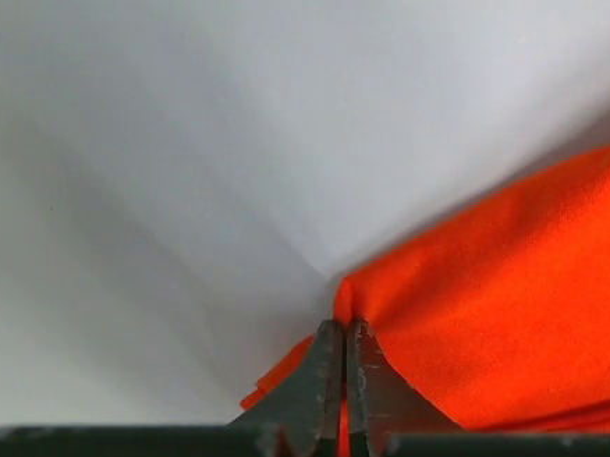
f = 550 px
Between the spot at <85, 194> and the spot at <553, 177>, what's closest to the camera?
the spot at <553, 177>
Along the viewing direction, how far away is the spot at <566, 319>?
13cm
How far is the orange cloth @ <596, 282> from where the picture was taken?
12cm
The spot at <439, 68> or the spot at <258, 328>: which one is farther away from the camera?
the spot at <258, 328>
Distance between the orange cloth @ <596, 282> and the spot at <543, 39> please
6cm
